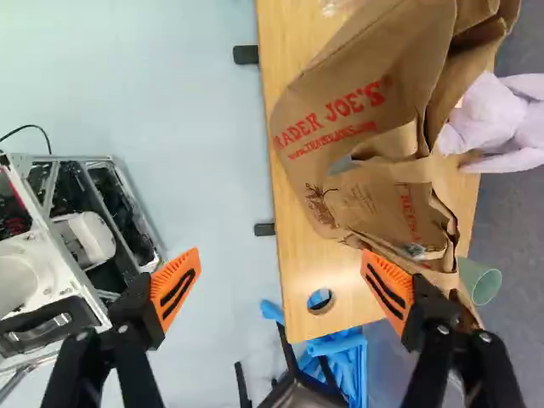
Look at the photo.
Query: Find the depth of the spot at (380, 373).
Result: 1281 mm.
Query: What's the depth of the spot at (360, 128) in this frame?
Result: 248 mm.
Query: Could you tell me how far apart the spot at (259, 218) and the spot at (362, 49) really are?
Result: 1026 mm.
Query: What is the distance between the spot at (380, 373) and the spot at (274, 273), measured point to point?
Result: 935 mm.
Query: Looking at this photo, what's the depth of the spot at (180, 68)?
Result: 879 mm.
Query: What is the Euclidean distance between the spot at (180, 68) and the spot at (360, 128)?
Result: 975 mm.
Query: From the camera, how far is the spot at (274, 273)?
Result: 1282 mm.
